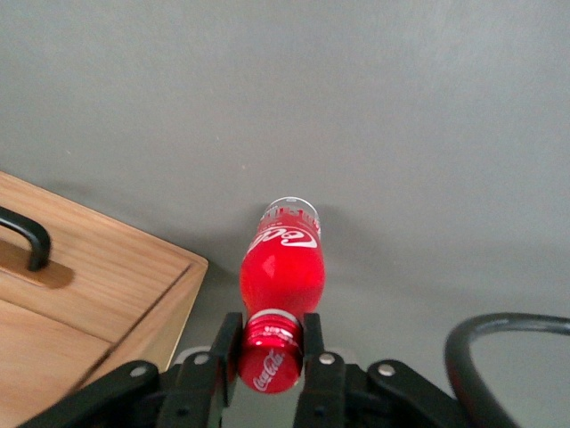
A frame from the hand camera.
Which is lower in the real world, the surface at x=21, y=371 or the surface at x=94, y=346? The one that's lower is the surface at x=94, y=346.
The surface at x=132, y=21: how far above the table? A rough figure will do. Measured up from the table, the surface at x=132, y=21 is at 0 millimetres.
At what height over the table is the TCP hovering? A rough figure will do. The fingertips are 217 millimetres off the table.
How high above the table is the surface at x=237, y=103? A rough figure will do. Measured up from the table, the surface at x=237, y=103 is at 0 millimetres.
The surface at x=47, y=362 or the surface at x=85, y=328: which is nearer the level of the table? The one that's lower is the surface at x=85, y=328.
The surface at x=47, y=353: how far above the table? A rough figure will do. Relative to the table, the height of the surface at x=47, y=353 is 194 millimetres.
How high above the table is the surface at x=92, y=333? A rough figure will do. Measured up from the table, the surface at x=92, y=333 is at 169 millimetres.
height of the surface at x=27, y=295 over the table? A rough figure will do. The surface at x=27, y=295 is 158 millimetres above the table.
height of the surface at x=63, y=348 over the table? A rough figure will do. Relative to the table, the height of the surface at x=63, y=348 is 188 millimetres.
